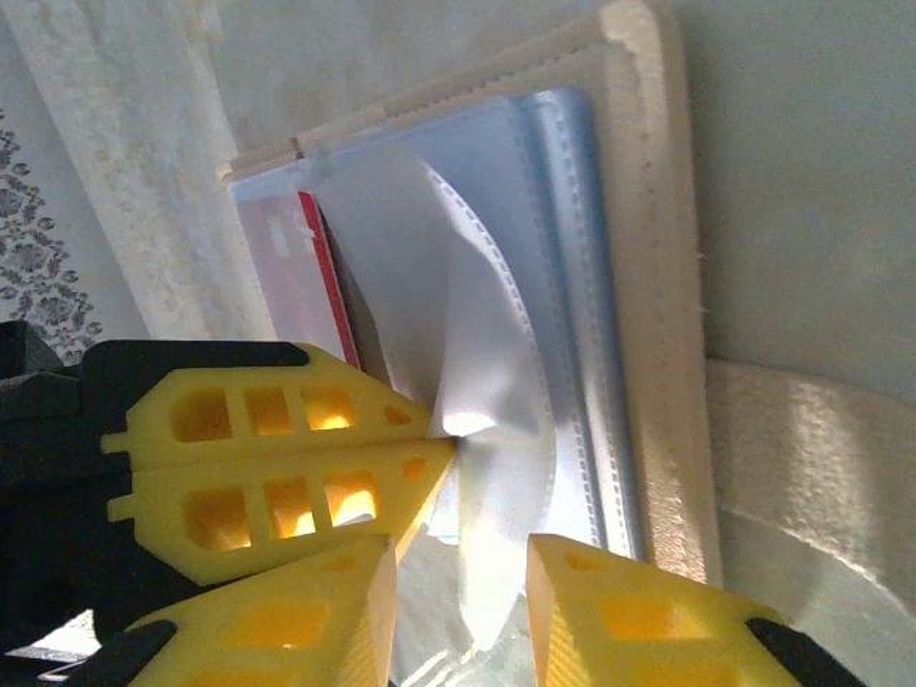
gap between jaw tips and the red strip near x=328, y=269? Roughly is fine. Reply in plain English.
8 cm, roughly.
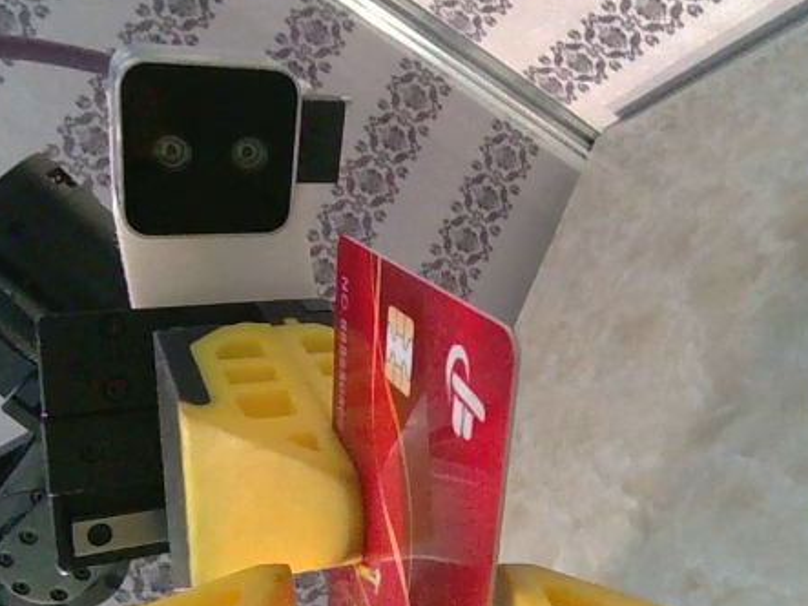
gap between jaw tips and the red credit card near x=436, y=468? Roughly is fine. Reply in plain English.
2 cm, roughly.
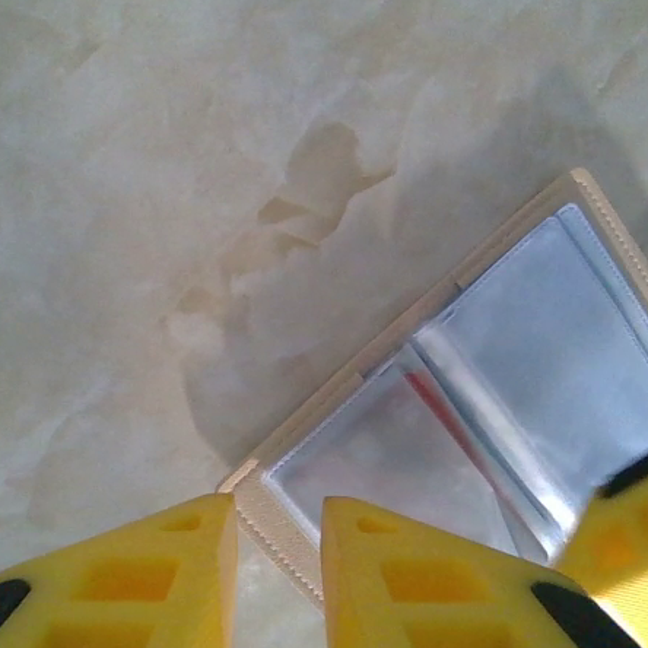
gap between jaw tips and the card holder near x=518, y=384? Roughly is fine. Reply in plain English.
12 cm, roughly.
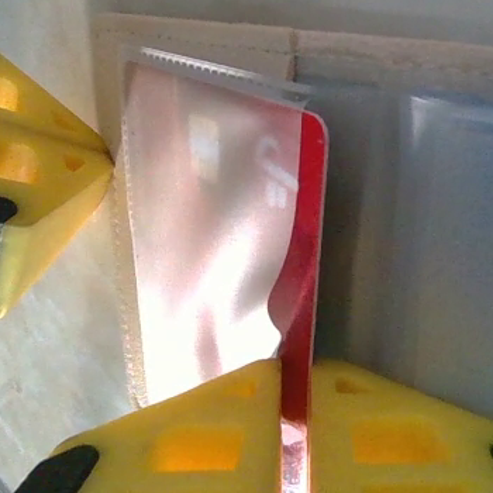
gap between jaw tips and the bright red plastic card near x=314, y=242? Roughly is fine. Reply in plain English.
3 cm, roughly.
